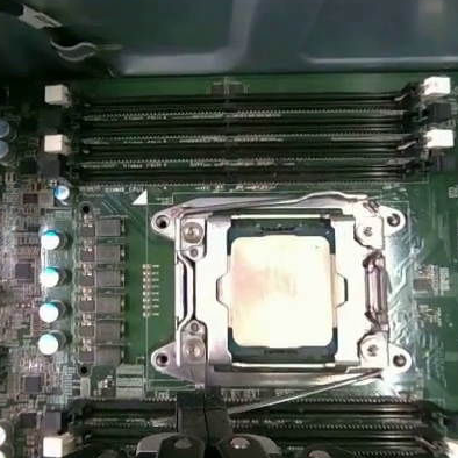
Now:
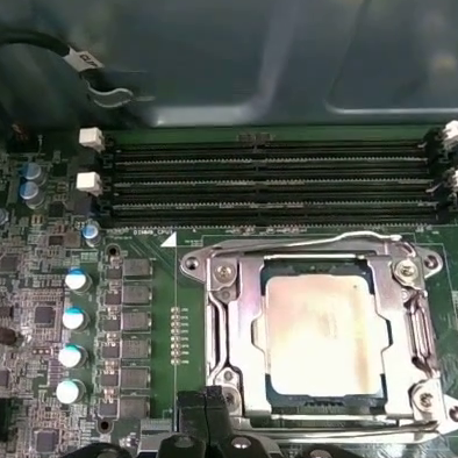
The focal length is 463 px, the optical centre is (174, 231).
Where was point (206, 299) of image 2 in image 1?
[175, 257]
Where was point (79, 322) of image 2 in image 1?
[56, 280]
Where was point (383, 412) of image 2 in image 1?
[332, 360]
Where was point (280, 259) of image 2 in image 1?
[247, 219]
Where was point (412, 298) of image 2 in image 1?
[370, 257]
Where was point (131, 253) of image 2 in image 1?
[104, 211]
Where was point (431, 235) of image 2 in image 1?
[398, 192]
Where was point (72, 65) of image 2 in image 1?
[29, 23]
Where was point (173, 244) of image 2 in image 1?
[144, 202]
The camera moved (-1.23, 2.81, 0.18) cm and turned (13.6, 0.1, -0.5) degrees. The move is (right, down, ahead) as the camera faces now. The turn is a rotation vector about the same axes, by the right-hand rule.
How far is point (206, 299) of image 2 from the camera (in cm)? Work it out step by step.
Same point in image 1: (175, 257)
Lens distortion: small
Without the rotation = (175, 257) rotated by (-13.6, -0.1, 0.5) degrees = (173, 371)
Parallax in y = 371 − 299 = 72 px
Pixels from centre = 371 − 231 = 140 px
Depth = (focal length × move down − pixels from centre × move ahead) ÷ parallax = (463 × 2.81 − 140 × 0.18) ÷ 72 = (1301.03 − 25.2) ÷ 72 = 1275.83 ÷ 72 = 17.7 cm
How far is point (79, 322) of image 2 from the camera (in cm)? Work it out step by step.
Same point in image 1: (56, 280)
Lens distortion: small
Without the rotation = (56, 280) rotated by (-13.6, -0.1, 0.5) degrees = (48, 395)
Parallax in y = 395 − 322 = 73 px
Pixels from centre = 395 − 231 = 164 px
Depth = (focal length × move down − pixels from centre × move ahead) ÷ parallax = (463 × 2.81 − 164 × 0.18) ÷ 73 = (1301.03 − 29.52) ÷ 73 = 1271.51 ÷ 73 = 17.4 cm
